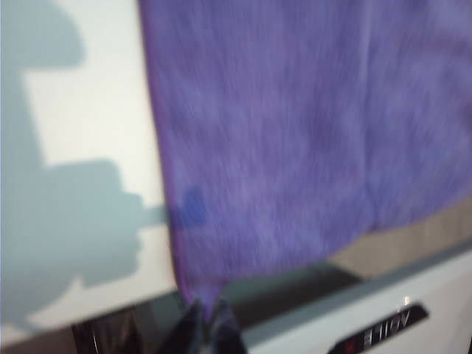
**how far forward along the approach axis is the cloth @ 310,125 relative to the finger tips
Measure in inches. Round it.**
6 inches.

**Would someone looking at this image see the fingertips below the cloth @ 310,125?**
Yes.

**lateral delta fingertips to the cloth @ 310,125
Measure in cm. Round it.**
5 centimetres right.

